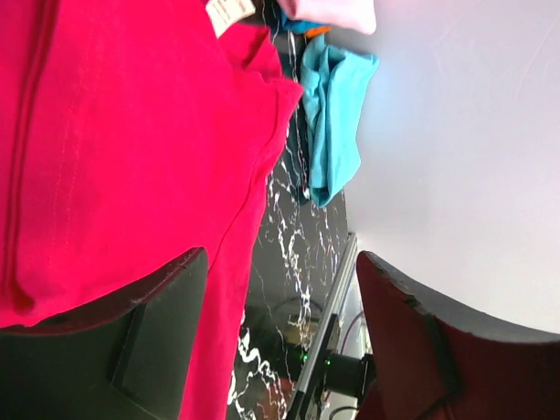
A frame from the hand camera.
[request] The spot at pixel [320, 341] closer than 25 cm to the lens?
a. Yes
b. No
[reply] b
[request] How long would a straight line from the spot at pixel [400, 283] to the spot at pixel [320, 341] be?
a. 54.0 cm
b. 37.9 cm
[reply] a
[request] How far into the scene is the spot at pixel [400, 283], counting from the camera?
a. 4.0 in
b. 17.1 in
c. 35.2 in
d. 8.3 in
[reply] a
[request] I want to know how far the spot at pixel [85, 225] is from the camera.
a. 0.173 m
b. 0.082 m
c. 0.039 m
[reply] a
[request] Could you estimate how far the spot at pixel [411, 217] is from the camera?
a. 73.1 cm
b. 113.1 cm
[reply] a
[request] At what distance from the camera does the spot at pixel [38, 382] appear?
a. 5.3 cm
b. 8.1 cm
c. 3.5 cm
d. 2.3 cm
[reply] a
